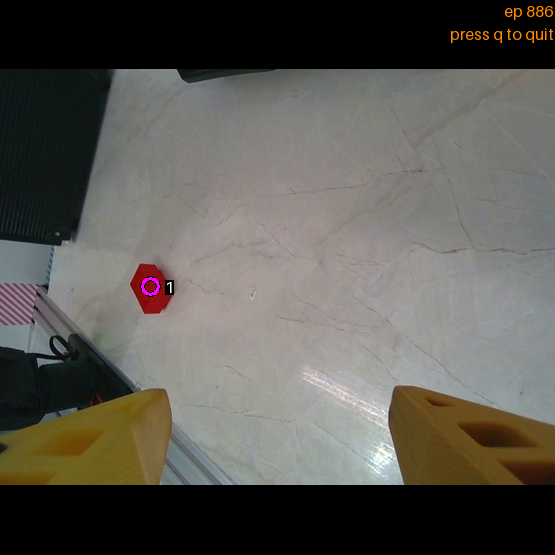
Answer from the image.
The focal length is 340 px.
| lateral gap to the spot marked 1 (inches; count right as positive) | -5.2 |
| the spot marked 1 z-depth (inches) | 14.2 |
